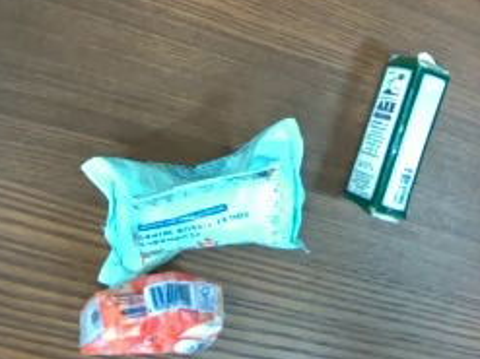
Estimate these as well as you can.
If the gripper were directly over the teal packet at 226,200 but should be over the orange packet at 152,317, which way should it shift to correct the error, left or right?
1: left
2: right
1
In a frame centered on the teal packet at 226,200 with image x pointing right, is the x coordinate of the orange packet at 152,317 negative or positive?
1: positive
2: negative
2
